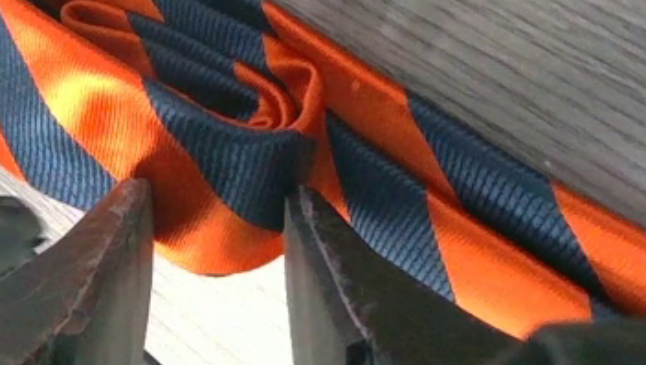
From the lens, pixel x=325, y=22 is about 141mm away.
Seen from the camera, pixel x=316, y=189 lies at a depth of 139mm.
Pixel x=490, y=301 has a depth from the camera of 140mm.
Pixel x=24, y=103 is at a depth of 138mm.
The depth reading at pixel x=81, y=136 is 137mm.
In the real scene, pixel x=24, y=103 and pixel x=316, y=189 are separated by 55mm, point to point.
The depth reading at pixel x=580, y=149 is 127mm.
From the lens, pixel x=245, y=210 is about 137mm away.
